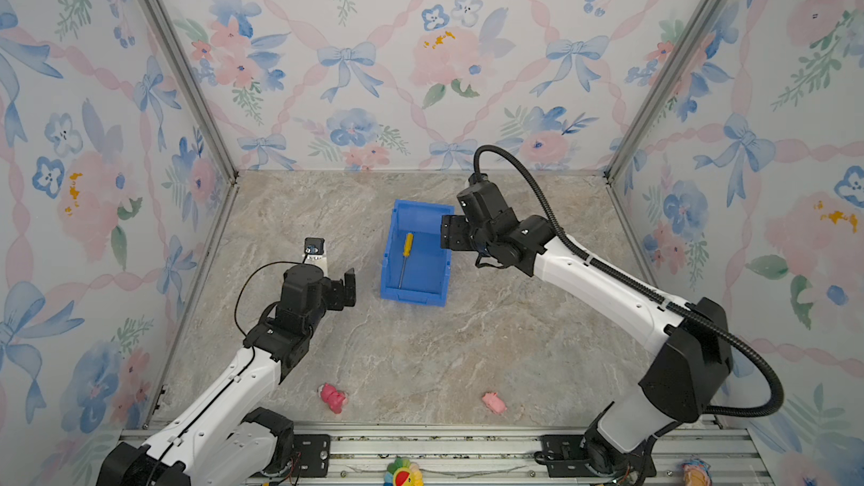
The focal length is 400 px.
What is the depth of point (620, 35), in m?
0.926
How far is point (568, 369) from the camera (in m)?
0.861
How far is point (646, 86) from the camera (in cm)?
102.4
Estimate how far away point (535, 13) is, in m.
0.896
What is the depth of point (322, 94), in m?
1.058
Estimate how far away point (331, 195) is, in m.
1.170
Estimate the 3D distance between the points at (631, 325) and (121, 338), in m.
0.875
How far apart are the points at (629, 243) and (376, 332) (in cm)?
71.9
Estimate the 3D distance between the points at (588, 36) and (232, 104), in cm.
90.8
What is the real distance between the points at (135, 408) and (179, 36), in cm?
82.3
